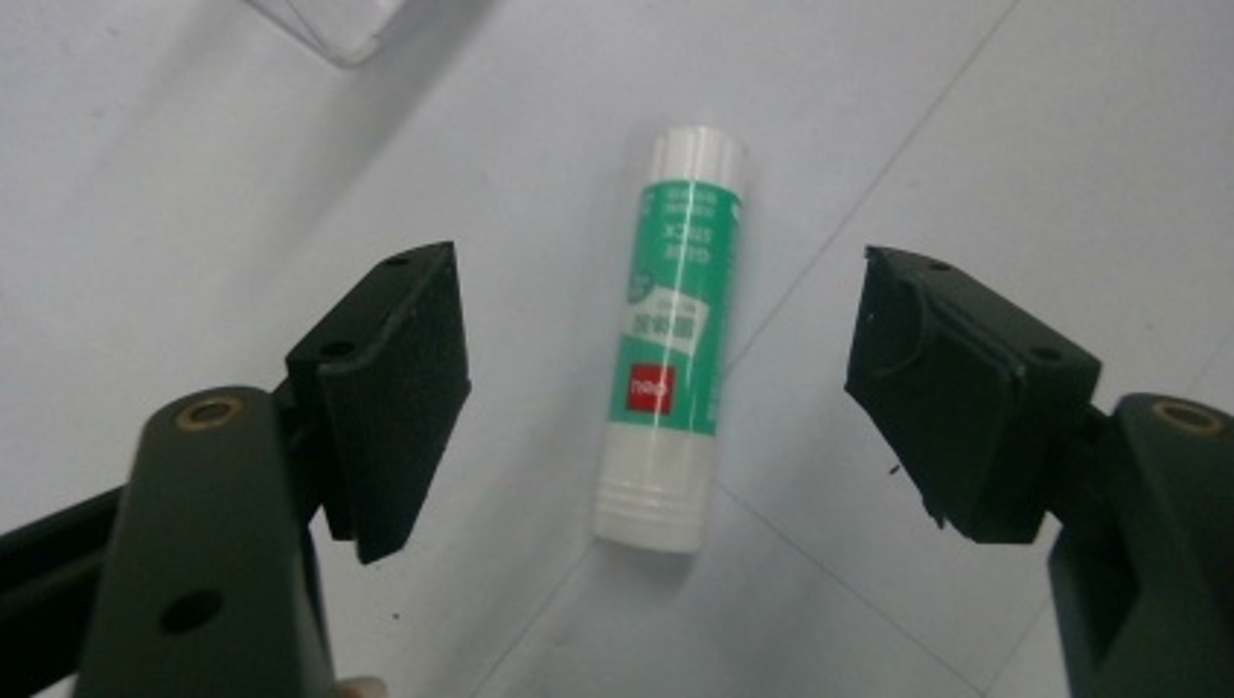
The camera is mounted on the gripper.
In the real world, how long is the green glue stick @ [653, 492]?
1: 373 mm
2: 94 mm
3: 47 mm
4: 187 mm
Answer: 2: 94 mm
